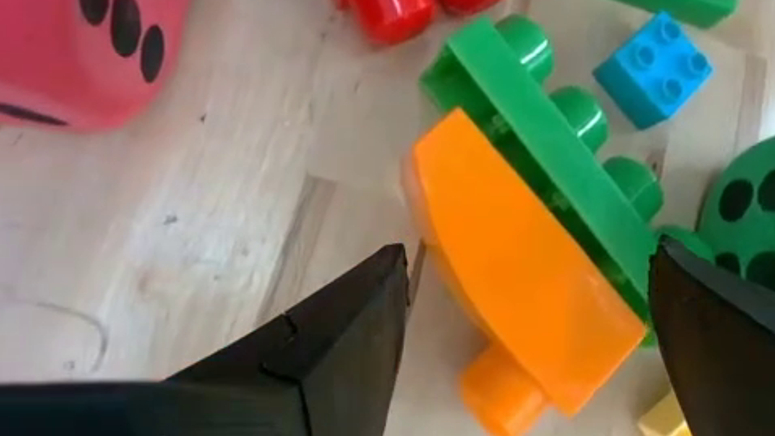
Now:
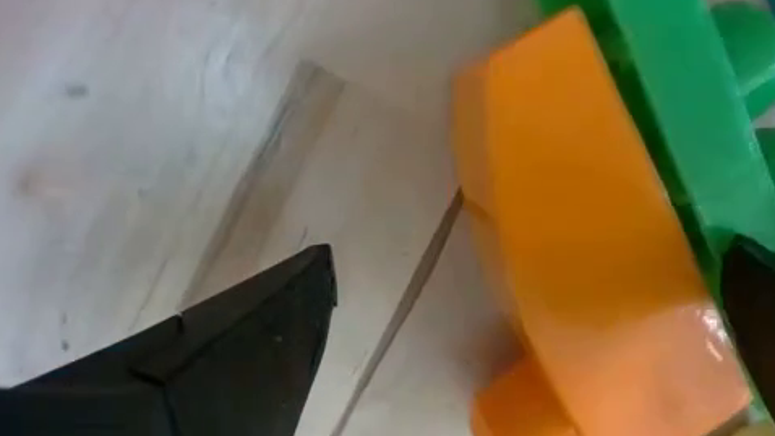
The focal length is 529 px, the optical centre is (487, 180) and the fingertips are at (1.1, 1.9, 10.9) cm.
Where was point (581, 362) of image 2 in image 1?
[523, 330]
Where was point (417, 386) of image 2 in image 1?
[424, 385]
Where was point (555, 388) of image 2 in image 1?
[513, 354]
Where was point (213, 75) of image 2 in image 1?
[252, 195]
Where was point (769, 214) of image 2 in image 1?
[622, 207]
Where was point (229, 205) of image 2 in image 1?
[271, 277]
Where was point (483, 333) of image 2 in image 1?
[462, 340]
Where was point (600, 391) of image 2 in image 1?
[541, 348]
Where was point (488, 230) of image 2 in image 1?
[443, 260]
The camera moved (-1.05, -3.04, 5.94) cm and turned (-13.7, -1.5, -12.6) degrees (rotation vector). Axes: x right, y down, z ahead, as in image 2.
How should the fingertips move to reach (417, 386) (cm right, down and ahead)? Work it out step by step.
Match in image 1: (424, 385)
Lens distortion: small
With the camera's turn undone = (424, 385) rotated by (13.7, 1.5, 12.6) degrees = (414, 234)
Parallax in y = 234 - 386 = -152 px
Pixels from centre = 234 - 180 = 54 px
Depth = (focal length × move down - pixels from centre × move ahead) / parallax = (529 × (-3.04) - 54 × 5.94) / (-152) = (-1608.16 - 320.76) / (-152) = -1928.92 / (-152) = 12.7 cm
Right of the camera = (x - centre x) × depth / focal length = (417 - 487) × 12.7 / 529 = -1.7 cm
Down from the camera = (y - centre y) × depth / focal length = (386 - 180) × 12.7 / 529 = 4.9 cm
Offset = (right, down, depth) - fingertips = (-1.7, 4.9, 12.7) - (1.1, 1.9, 10.9) = (-2.8, 3.0, 1.8) cm
If I closed now, would that point be between the fingertips? no
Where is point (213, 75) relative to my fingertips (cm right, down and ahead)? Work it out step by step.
Match in image 1: (252, 195)
Lens distortion: small
With the camera's turn undone = (252, 195) rotated by (13.7, 1.5, 12.6) degrees = (277, 16)
Parallax in x = 277 - 213 = 64 px
Pixels from centre = 277 - 487 = -210 px
Depth = (focal length × move right - pixels from centre × move ahead) / parallax = (529 × (-1.05) - (-210) × 5.94) / 64 = (-555.45 - (-1247.4)) / 64 = 691.95 / 64 = 10.8 cm
Right of the camera = (x - centre x) × depth / focal length = (213 - 487) × 10.8 / 529 = -5.6 cm
Down from the camera = (y - centre y) × depth / focal length = (75 - 180) × 10.8 / 529 = -2.1 cm
Offset = (right, down, depth) - fingertips = (-5.6, -2.1, 10.8) - (1.1, 1.9, 10.9) = (-6.7, -4.0, -0.1) cm
If I closed now, would that point be between the fingertips? no
